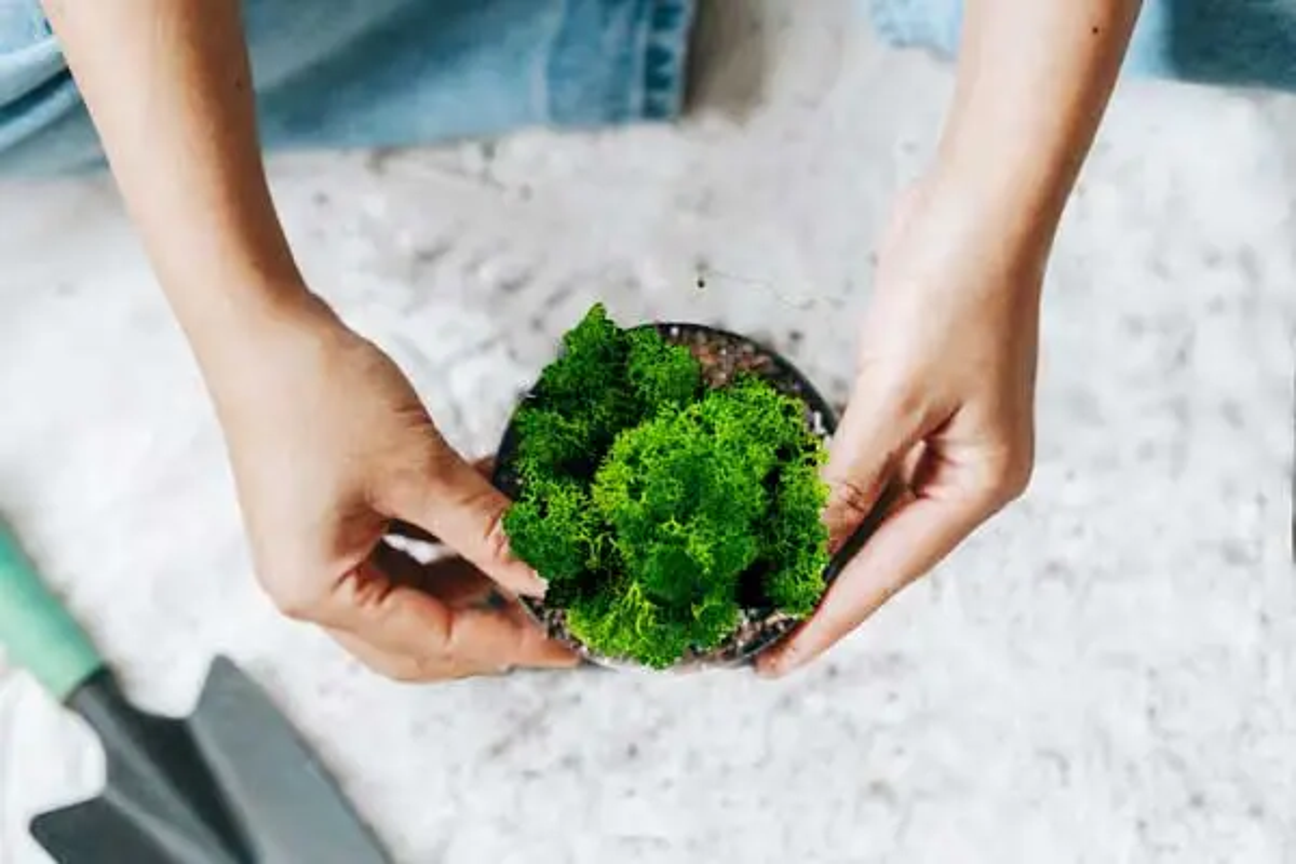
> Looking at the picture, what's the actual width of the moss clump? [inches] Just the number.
3.6
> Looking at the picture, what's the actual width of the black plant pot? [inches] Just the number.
4.7
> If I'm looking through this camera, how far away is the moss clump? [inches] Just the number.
26.2
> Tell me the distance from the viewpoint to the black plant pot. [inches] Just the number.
35.2
